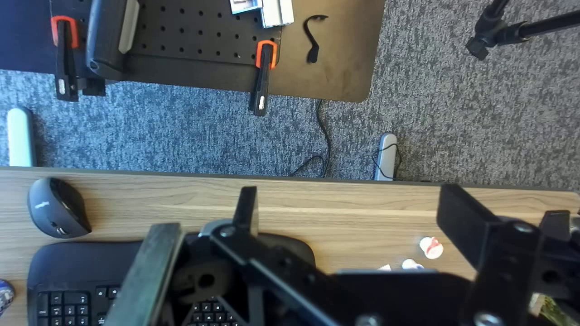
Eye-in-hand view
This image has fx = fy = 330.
i need the depth for the spot at pixel (x=211, y=172)
A) 10 feet
B) 7 feet
C) 4 feet
D) 3 feet
Answer: C
I want to know how far the spot at pixel (x=479, y=107) is from the camera.
A) 8 feet
B) 5 feet
Answer: B
Based on this photo, what's the distance between the spot at pixel (x=514, y=77) and the spot at pixel (x=369, y=286)?
A) 3 feet
B) 5 feet
Answer: B
Please tell me whether the spot at pixel (x=514, y=77) or the spot at pixel (x=442, y=223) is farther from the camera.
A) the spot at pixel (x=442, y=223)
B) the spot at pixel (x=514, y=77)
Answer: B
Camera-wise, the spot at pixel (x=351, y=141) or the spot at pixel (x=369, y=286), which is closer?
A) the spot at pixel (x=369, y=286)
B) the spot at pixel (x=351, y=141)
Answer: A
Looking at this photo, what's the depth of the spot at pixel (x=352, y=196)? No need to be exact.
Answer: 2 feet
